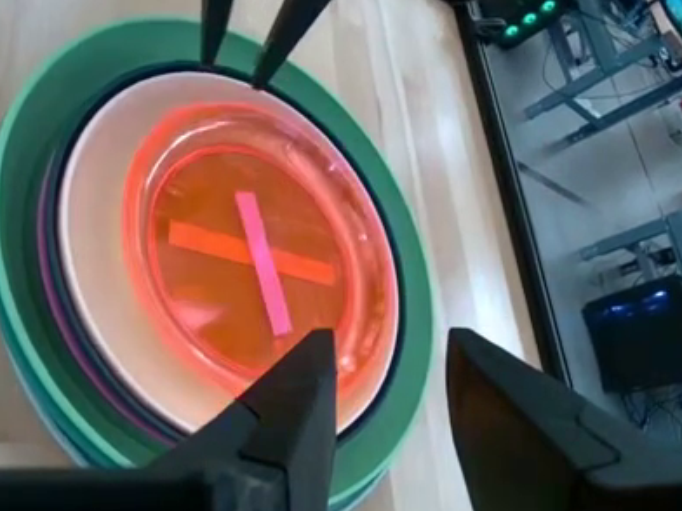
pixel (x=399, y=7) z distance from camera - 60.8 cm.
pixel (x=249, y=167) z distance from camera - 28.9 cm.
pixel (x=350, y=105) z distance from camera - 46.8 cm.
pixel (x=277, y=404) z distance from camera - 7.3 cm.
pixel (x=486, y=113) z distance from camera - 65.2 cm.
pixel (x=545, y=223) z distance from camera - 295.5 cm.
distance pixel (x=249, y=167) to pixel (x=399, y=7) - 40.2 cm.
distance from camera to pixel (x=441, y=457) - 37.8 cm.
